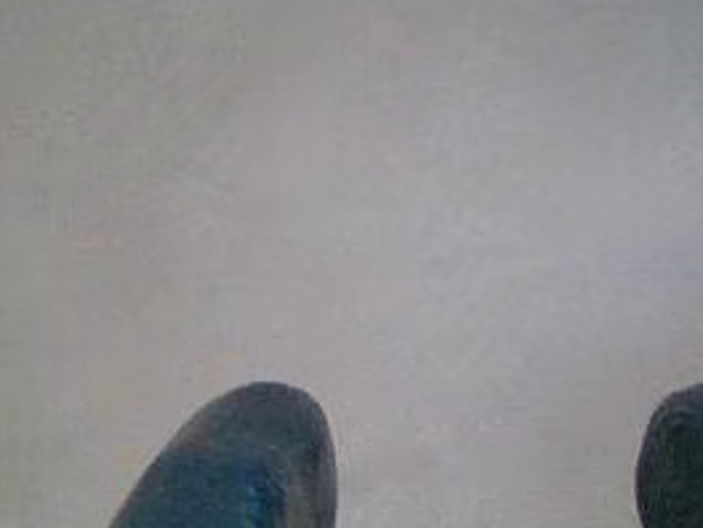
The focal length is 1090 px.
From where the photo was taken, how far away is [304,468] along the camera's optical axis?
0.080 meters

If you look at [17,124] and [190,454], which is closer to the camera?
[190,454]

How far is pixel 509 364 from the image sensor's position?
606 mm

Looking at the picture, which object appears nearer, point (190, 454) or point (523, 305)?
point (190, 454)

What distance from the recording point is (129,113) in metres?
0.646

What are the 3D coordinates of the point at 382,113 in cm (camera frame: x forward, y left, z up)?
(62.5, -1.8, 8.5)

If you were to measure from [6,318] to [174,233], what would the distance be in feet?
0.370

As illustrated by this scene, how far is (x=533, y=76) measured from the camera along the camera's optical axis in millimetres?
613

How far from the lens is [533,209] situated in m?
0.609

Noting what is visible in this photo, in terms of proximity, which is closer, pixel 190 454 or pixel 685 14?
pixel 190 454

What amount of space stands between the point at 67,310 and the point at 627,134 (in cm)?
33.9

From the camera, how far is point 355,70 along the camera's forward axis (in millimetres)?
628

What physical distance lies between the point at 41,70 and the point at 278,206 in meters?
0.161

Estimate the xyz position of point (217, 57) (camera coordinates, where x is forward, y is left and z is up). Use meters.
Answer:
(0.640, 0.076, 0.118)

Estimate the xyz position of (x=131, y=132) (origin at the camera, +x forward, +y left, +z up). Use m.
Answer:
(0.645, 0.127, 0.075)

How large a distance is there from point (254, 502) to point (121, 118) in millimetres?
599

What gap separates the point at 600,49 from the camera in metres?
0.609

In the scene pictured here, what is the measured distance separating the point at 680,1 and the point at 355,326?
0.258 meters

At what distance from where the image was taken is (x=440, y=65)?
2.038 ft

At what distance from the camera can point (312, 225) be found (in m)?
0.628

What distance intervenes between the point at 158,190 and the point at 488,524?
0.891 ft
